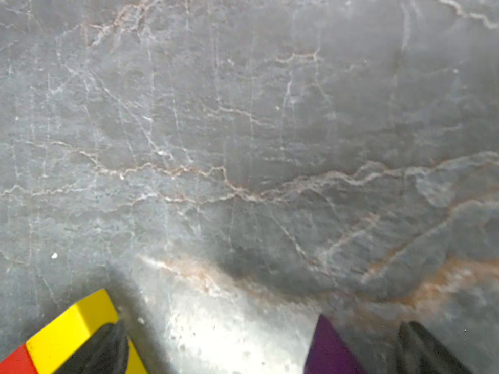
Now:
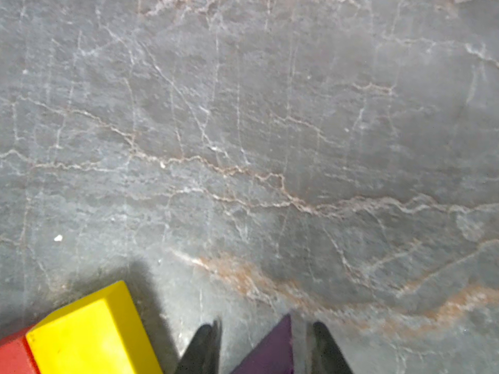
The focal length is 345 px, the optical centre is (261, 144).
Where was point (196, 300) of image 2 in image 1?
[165, 302]
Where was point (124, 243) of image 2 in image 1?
[101, 254]
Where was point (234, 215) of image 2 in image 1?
[186, 214]
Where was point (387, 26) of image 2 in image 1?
out of view
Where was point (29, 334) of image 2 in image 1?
[28, 342]
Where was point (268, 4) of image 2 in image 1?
[186, 5]
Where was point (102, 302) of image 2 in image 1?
[74, 310]
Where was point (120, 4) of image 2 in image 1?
[72, 42]
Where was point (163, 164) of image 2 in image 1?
[122, 176]
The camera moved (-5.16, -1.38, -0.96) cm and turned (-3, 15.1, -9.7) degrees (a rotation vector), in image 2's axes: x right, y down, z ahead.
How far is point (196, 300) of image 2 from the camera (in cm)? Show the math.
Same point in image 1: (165, 302)
Lens distortion: small, but non-square pixels can throw off triangulation
Depth ≈ 12.4 cm
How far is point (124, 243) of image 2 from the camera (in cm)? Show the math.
Same point in image 1: (101, 254)
Lens distortion: small, but non-square pixels can throw off triangulation
Depth ≈ 12.5 cm
